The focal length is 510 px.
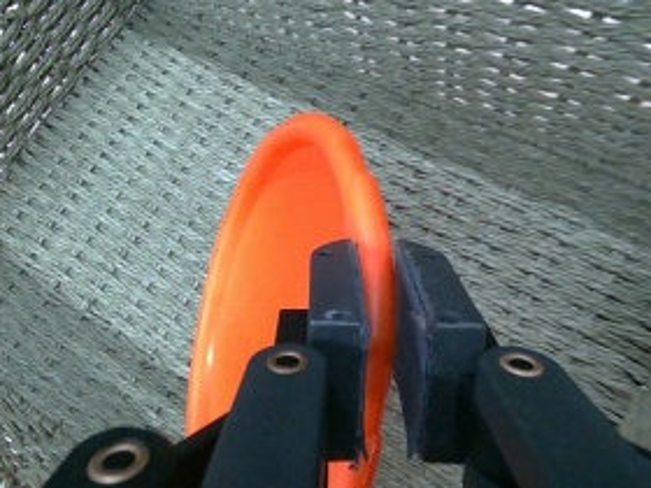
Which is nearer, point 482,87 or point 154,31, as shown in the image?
point 482,87

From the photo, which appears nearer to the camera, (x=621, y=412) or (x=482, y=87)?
(x=621, y=412)

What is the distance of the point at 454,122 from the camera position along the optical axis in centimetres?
27.2

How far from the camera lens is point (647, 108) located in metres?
0.199

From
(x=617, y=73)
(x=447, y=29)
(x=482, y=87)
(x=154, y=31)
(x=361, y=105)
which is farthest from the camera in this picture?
(x=154, y=31)

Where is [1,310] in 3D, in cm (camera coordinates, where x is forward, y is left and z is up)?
(29.5, 19.1, -3.9)

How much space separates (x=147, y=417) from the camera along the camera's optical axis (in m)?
0.255

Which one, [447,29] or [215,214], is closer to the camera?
[447,29]

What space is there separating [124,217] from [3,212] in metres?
0.087

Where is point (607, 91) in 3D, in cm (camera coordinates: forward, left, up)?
(20.2, -11.3, 6.1)

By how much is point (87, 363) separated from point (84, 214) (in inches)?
3.57

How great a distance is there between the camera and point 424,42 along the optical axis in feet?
0.772

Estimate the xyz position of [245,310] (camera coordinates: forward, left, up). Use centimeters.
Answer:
(20.6, 3.3, -2.7)

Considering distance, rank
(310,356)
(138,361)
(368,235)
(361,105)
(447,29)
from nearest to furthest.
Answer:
(310,356)
(368,235)
(447,29)
(138,361)
(361,105)

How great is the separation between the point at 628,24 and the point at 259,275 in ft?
0.531

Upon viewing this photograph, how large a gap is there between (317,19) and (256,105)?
6.6cm

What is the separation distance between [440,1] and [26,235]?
0.886ft

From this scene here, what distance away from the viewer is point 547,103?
8.95 inches

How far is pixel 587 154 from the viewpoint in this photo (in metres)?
0.246

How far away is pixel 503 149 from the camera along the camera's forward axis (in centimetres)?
26.1

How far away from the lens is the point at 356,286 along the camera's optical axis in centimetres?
8.4

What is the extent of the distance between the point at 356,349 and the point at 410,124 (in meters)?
0.223

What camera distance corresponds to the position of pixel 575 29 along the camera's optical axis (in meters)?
0.186
